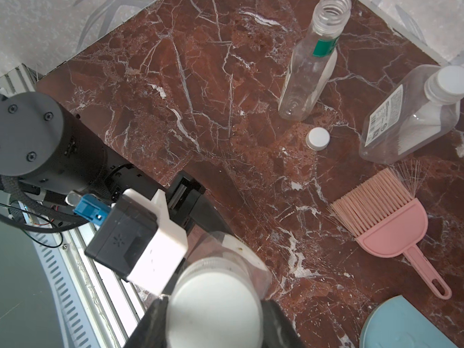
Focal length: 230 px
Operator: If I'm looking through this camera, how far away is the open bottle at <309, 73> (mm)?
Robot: ~332 millimetres
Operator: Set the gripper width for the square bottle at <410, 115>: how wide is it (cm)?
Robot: ~8.8 centimetres
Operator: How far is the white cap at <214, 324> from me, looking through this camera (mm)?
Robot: ~90 millimetres
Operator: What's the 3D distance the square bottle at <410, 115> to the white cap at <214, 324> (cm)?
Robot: ~36.1 centimetres
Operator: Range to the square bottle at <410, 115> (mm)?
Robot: ~301 millimetres
